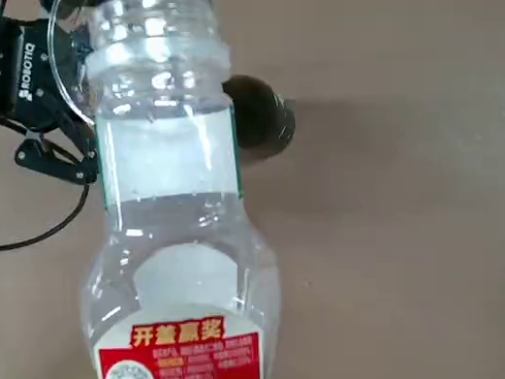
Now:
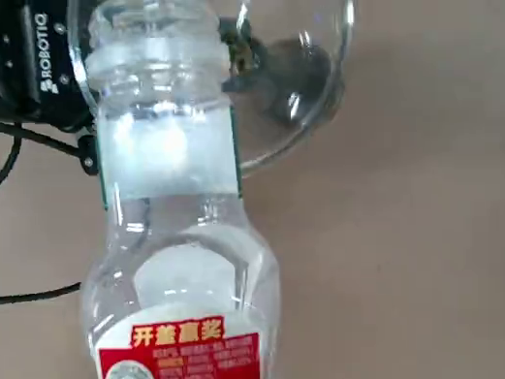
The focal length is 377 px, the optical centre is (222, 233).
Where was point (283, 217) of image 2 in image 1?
hidden
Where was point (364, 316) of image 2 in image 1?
[296, 329]
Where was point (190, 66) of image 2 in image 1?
moved
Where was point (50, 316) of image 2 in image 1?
[14, 304]
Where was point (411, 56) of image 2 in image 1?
[349, 107]
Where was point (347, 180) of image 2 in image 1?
[291, 204]
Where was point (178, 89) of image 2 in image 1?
moved
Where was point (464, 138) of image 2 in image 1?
[387, 178]
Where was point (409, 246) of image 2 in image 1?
[338, 268]
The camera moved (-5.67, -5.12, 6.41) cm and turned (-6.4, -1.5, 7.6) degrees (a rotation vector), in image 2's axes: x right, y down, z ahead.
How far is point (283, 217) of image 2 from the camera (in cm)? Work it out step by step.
Same point in image 1: hidden, so can't triangulate
Estimated depth: about 53.5 cm
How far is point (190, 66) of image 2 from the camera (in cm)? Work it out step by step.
Same point in image 1: it moved, so can't triangulate
Estimated depth: about 10.1 cm
